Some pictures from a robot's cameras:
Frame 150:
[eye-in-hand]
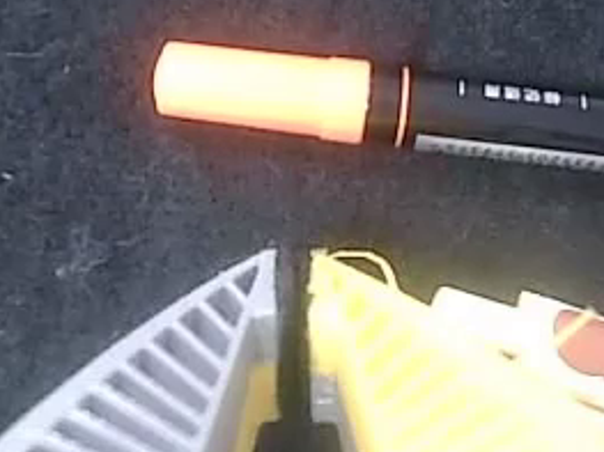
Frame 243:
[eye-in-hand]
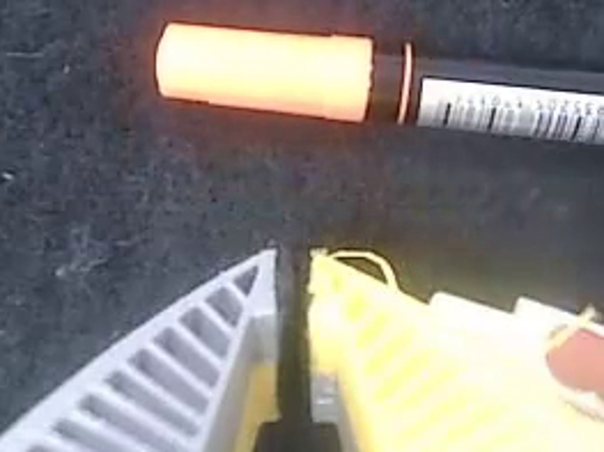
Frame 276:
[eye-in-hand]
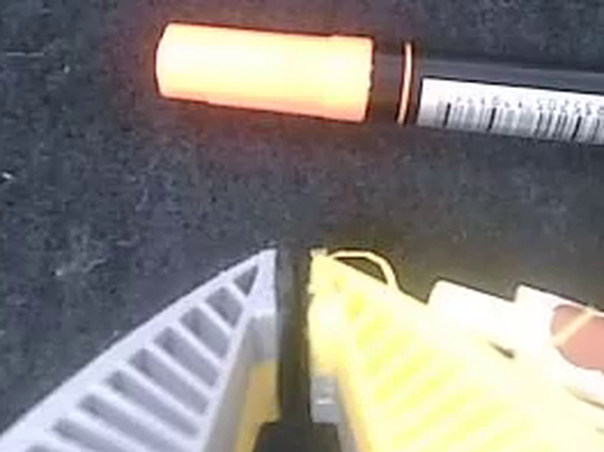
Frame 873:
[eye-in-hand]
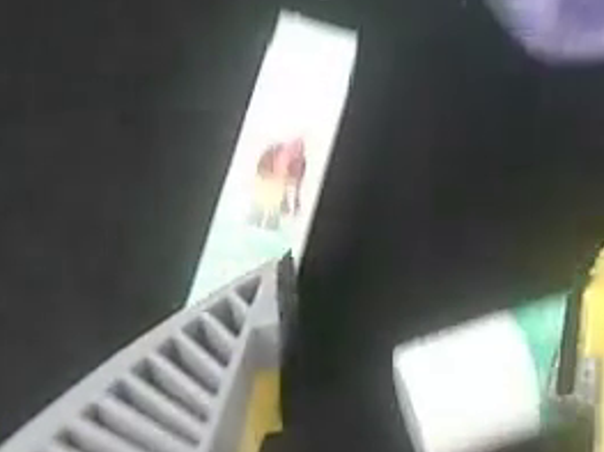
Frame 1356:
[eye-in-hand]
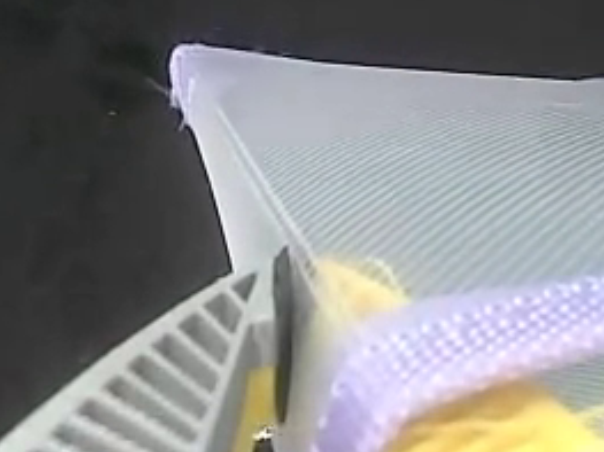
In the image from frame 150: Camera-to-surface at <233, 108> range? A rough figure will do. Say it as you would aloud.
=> sixteen centimetres
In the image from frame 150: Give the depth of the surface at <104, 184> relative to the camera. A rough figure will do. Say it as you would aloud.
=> sixteen centimetres
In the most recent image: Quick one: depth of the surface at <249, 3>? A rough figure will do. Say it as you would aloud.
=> twenty-nine centimetres
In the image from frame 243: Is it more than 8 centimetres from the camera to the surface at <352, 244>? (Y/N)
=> Y
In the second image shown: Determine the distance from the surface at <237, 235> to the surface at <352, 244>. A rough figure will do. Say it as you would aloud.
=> two centimetres
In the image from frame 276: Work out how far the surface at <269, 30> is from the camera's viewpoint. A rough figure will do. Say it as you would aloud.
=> sixteen centimetres
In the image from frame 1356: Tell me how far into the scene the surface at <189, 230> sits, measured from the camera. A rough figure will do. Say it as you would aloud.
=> twenty-nine centimetres
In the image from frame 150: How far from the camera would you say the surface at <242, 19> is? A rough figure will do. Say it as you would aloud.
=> sixteen centimetres
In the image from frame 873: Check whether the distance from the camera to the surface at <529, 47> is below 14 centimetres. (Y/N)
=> N
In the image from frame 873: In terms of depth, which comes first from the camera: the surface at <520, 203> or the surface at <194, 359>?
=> the surface at <194, 359>
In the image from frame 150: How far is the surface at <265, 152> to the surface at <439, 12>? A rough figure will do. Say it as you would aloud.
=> three centimetres
